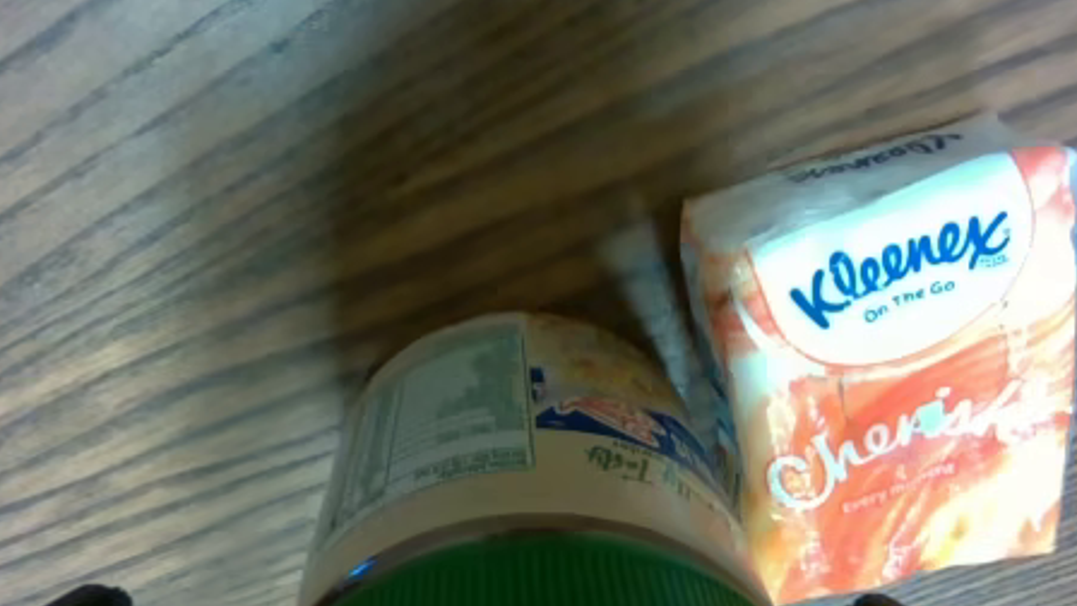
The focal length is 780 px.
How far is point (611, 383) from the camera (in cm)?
11.8
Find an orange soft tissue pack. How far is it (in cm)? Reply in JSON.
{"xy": [885, 260], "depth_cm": 11.3}
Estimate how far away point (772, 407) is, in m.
0.122
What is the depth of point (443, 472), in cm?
9.8
